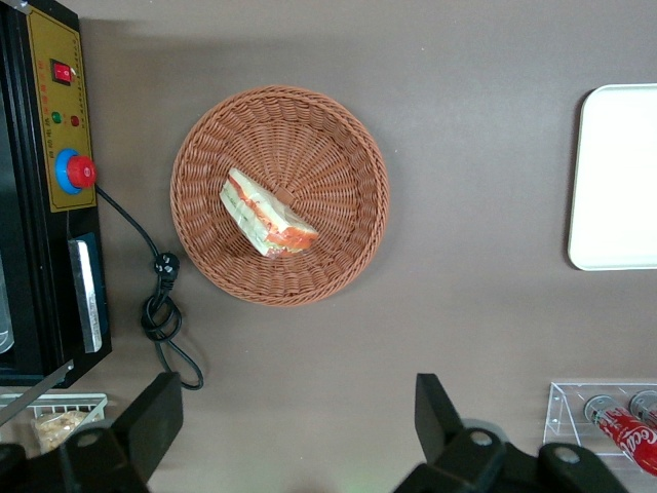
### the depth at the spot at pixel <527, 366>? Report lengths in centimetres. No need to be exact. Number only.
64

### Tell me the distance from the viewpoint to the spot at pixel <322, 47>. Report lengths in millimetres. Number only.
545

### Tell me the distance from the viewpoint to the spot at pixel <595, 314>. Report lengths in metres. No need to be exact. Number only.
0.62

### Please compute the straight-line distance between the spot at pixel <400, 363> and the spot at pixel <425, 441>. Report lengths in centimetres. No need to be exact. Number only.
53

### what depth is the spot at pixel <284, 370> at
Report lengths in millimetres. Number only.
641

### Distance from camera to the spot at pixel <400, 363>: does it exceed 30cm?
Yes

